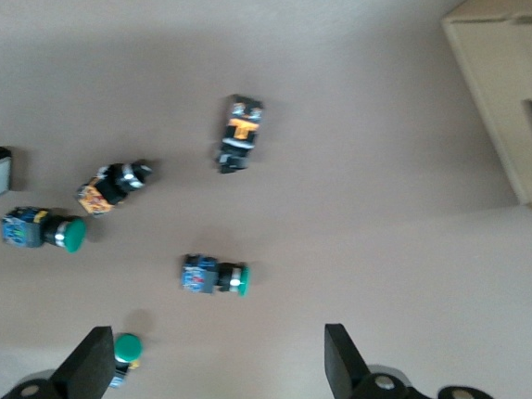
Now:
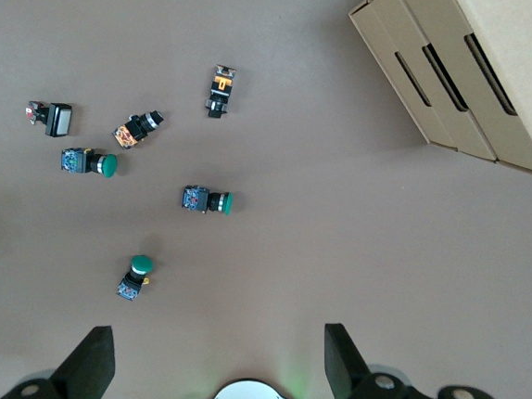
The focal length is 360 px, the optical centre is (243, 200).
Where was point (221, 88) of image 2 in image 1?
[239, 136]
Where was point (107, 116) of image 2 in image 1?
[67, 165]
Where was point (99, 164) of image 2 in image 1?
[59, 236]
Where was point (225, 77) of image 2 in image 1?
[247, 120]
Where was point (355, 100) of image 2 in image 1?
[431, 146]
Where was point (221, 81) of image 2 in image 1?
[241, 125]
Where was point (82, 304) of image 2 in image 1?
hidden
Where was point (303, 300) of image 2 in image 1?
hidden
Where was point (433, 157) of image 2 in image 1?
[523, 219]
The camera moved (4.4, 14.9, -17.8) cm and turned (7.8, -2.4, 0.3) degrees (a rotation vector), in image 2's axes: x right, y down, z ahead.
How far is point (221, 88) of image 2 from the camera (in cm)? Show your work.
Match in image 1: (239, 136)
Lens distortion: small
With the camera's turn undone = (239, 136) rotated by (-7.8, 2.4, -0.3) degrees = (254, 186)
Disparity in y = 186 - 88 = 98 px
Pixels from centre = 186 - 200 = -14 px
Depth = (focal length · move down - pixels from centre · move ahead) / disparity = (360 · 14.9 - (-14) · (-17.8)) / 98 = (5364 - 249.2) / 98 = 5114.8 / 98 = 52.2 cm
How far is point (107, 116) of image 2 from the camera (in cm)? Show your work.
Match in image 1: (67, 165)
Lens distortion: small
With the camera's turn undone = (67, 165) rotated by (-7.8, 2.4, -0.3) degrees = (86, 215)
Disparity in y = 215 - 116 = 99 px
Pixels from centre = 215 - 200 = 15 px
Depth = (focal length · move down - pixels from centre · move ahead) / disparity = (360 · 14.9 - 15 · (-17.8)) / 99 = (5364 - (-267)) / 99 = 5631 / 99 = 56.9 cm
